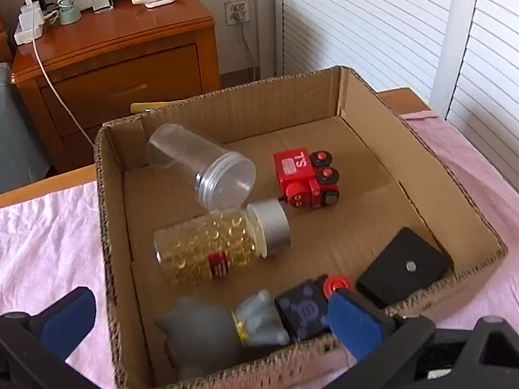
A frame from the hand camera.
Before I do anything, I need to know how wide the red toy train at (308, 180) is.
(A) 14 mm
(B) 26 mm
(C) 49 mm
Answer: C
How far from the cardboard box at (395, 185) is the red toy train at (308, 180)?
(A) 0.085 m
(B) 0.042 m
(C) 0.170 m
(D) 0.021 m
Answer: A
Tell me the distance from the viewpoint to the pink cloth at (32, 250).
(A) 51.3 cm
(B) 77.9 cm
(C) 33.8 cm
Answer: C
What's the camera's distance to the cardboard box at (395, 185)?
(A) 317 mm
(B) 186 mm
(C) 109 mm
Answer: A
